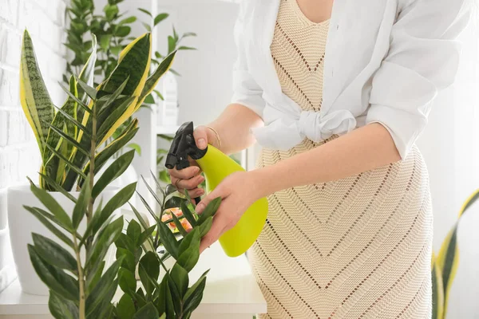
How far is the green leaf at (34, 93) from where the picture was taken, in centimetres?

139 centimetres

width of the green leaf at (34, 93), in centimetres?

5 centimetres

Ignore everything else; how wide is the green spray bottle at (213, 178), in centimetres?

10 centimetres

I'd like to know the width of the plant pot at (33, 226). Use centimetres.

19 centimetres

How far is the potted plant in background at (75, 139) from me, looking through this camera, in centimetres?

139 centimetres

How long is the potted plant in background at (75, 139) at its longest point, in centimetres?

48 centimetres

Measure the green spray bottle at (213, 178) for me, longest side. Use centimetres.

24 centimetres

